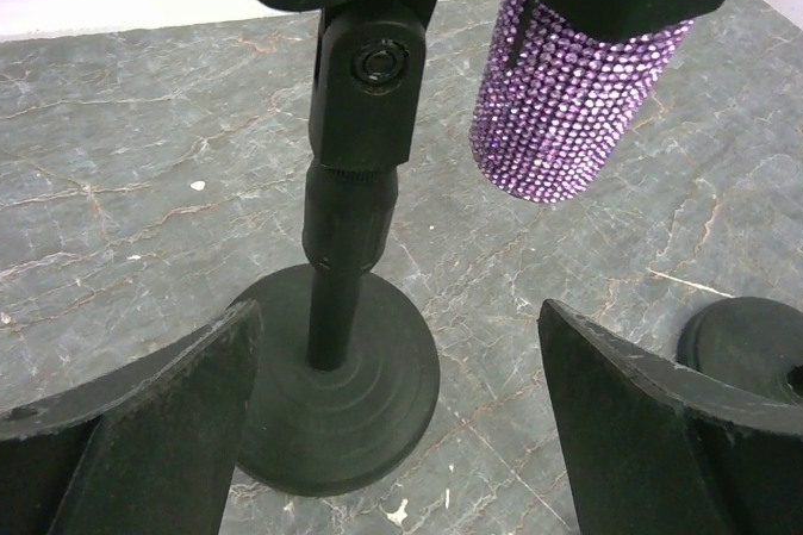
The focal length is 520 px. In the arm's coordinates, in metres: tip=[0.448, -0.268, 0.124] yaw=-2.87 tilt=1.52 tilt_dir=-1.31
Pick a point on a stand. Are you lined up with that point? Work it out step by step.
Stand: at (346, 394)
Going straight down, the gripper lands at: (367, 419)
Gap right in the picture ~ -0.010 m
Gap up in the picture ~ 0.009 m
Picture right, in the arm's axes = (cos(yaw), sin(yaw)) = (cos(-2.87), sin(-2.87)) = (-0.963, -0.268)
Picture up, in the arm's axes = (-sin(yaw), cos(yaw)) = (0.268, -0.963)
Move = gap right * picture right + gap up * picture up = -0.010 * (-0.963, -0.268) + 0.009 * (0.268, -0.963) = (0.012, -0.006) m
New position = tip + move = (0.448, -0.268) + (0.012, -0.006) = (0.460, -0.274) m
Length of the move = sqrt(0.012**2 + (-0.006)**2) = 0.013 m
Lined up (within 0.02 m)? 0.013 < 0.02, so yes
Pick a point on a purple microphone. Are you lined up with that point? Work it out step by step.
Purple microphone: at (566, 85)
Going straight down, the gripper lands at: (367, 419)
Gap right in the picture ~ 0.021 m
Gap up in the picture ~ 0.012 m
Picture right, in the arm's axes = (cos(yaw), sin(yaw)) = (cos(-2.87), sin(-2.87)) = (-0.963, -0.268)
Picture up, in the arm's axes = (-sin(yaw), cos(yaw)) = (0.268, -0.963)
Move = gap right * picture right + gap up * picture up = 0.021 * (-0.963, -0.268) + 0.012 * (0.268, -0.963) = (-0.017, -0.017) m
New position = tip + move = (0.448, -0.268) + (-0.017, -0.017) = (0.431, -0.285) m
Length of the move = sqrt((-0.017)**2 + (-0.017)**2) = 0.024 m
Lined up (within 0.02 m)? 0.024 >= 0.02, so no
